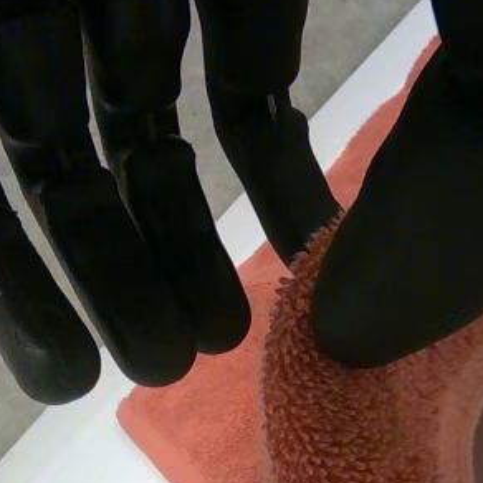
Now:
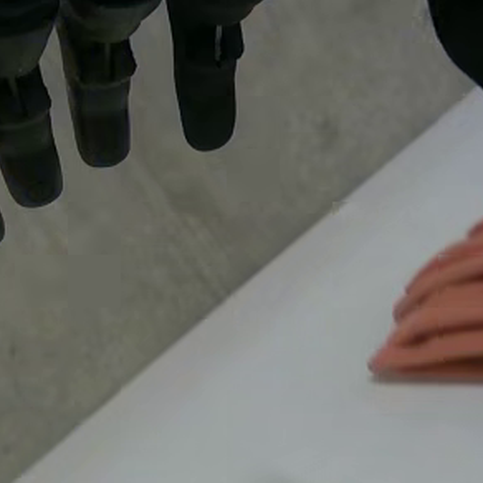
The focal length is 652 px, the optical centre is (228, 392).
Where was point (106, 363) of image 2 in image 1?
hidden
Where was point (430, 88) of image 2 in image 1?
out of view
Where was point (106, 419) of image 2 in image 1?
hidden
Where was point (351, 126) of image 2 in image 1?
out of view
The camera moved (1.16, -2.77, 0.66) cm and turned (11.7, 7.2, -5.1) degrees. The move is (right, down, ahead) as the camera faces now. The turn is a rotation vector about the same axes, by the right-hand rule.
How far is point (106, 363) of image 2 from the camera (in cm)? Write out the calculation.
Match in image 1: hidden, so can't triangulate
Depth ≈ 66.5 cm
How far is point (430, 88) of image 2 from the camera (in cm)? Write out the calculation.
Match in image 1: out of view, so can't triangulate
Depth ≈ 77.5 cm
